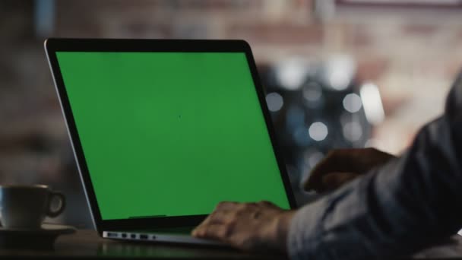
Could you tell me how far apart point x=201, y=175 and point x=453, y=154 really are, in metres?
0.43 meters
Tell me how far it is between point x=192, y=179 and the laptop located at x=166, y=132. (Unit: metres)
0.07 meters
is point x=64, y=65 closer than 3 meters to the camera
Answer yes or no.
yes
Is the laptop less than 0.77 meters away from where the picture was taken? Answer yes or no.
no
